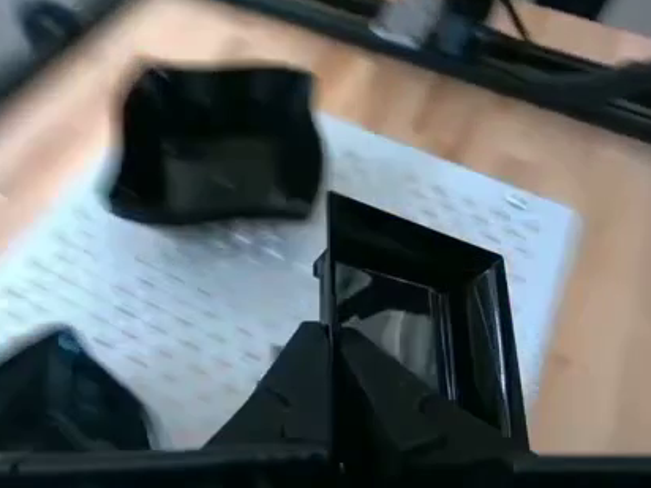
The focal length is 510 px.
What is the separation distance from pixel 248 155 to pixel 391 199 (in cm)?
7.4

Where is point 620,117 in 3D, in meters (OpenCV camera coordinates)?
(0.285, -0.123, 0.519)

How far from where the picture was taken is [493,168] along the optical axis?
489 mm

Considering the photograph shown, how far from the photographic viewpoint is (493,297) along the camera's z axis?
13.3cm

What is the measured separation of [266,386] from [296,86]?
188 millimetres

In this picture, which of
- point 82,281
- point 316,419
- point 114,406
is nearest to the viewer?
point 316,419

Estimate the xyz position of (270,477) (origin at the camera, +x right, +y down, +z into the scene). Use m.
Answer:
(-0.004, 0.016, 0.035)

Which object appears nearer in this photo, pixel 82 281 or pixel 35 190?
pixel 82 281

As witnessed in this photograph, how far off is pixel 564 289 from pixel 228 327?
0.311 metres

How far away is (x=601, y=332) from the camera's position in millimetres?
402

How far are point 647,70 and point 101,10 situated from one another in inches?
21.79

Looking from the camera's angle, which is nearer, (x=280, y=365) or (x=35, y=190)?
(x=280, y=365)

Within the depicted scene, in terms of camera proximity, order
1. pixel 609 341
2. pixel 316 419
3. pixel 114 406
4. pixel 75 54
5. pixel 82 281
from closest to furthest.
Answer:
pixel 316 419 → pixel 114 406 → pixel 82 281 → pixel 609 341 → pixel 75 54

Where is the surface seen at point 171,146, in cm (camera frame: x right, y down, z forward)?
(-7.5, -4.7, 24.4)

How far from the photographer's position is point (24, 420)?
0.526 ft

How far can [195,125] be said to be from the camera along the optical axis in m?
0.246

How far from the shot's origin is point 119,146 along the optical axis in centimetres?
20.7

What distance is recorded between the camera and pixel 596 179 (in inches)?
19.34

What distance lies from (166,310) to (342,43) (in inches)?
17.59

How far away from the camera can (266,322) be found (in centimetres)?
21.5

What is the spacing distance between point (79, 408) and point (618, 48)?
657 mm

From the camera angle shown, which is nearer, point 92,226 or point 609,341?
point 92,226

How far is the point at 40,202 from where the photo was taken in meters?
0.421
